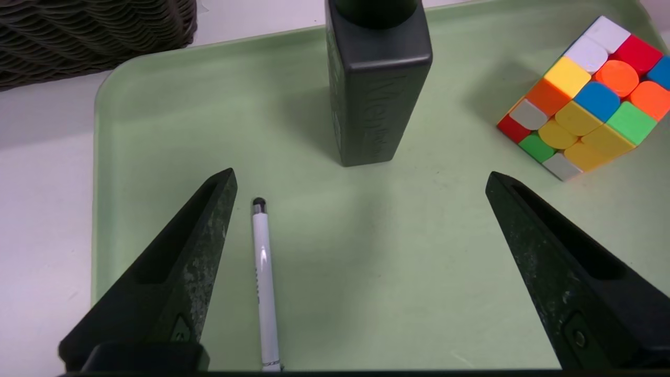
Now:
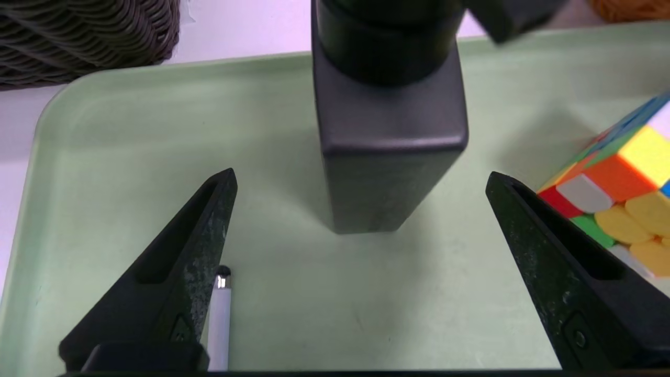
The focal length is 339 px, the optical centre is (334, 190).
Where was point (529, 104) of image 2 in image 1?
[489, 57]
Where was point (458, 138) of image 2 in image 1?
[426, 57]
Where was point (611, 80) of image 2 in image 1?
[551, 33]
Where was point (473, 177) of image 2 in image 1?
[448, 116]
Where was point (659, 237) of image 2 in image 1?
[580, 137]
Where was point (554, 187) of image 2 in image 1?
[508, 115]
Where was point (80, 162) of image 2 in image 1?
[131, 130]
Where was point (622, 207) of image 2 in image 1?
[553, 120]
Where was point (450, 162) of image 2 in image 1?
[424, 76]
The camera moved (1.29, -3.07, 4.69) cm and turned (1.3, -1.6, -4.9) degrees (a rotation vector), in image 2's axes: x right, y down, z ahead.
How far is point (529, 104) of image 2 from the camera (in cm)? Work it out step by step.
Match in image 1: (489, 57)
Lens distortion: small
Without the rotation = (489, 57) rotated by (-1.3, 1.6, 4.9) degrees = (510, 78)
Shift in y = 78 - 104 = -26 px
Pixels from centre = 78 - 190 = -112 px
Depth = (focal length × move down - pixels from centre × move ahead) / shift = (339 × (-3.07) - (-112) × 4.69) / (-26) = (-1040.73 - (-525.28)) / (-26) = -515.45 / (-26) = 19.8 cm
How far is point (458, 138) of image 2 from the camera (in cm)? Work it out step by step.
Match in image 1: (426, 57)
Lens distortion: small
Without the rotation = (426, 57) rotated by (-1.3, 1.6, 4.9) degrees = (446, 73)
Shift in y = 73 - 138 = -65 px
Pixels from centre = 73 - 190 = -117 px
Depth = (focal length × move down - pixels from centre × move ahead) / shift = (339 × (-3.07) - (-117) × 4.69) / (-65) = (-1040.73 - (-548.73)) / (-65) = -492 / (-65) = 7.6 cm
